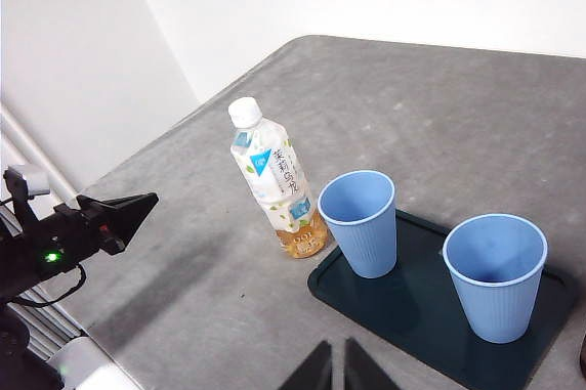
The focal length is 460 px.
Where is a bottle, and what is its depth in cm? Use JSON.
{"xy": [262, 150], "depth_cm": 49.0}
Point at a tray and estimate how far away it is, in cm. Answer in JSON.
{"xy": [411, 307], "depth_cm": 49.9}
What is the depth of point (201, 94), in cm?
157.1
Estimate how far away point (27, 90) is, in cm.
127.1
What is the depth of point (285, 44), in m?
1.074
